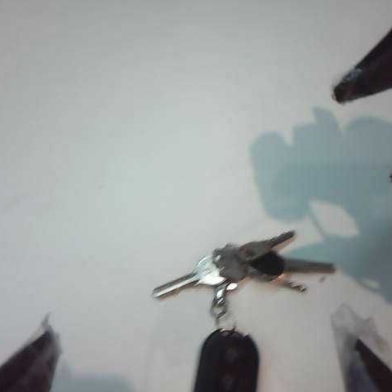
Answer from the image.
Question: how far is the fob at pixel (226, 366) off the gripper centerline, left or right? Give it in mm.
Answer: 5 millimetres right.

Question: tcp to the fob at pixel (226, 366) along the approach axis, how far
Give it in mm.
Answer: 74 millimetres.

